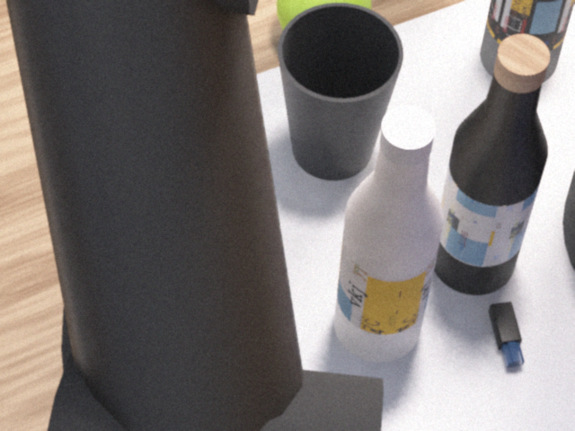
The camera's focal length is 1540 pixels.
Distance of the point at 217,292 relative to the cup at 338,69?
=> 25.2 inches.
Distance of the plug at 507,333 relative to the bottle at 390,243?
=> 6.4 inches.
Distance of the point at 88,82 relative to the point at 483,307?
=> 25.0 inches.
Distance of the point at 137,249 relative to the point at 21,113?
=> 27.1 inches.
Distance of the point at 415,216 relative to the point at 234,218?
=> 17.0 inches.
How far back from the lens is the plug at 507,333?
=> 40.8 inches.
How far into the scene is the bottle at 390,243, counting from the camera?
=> 35.9 inches.
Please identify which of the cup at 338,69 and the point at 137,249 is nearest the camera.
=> The point at 137,249.
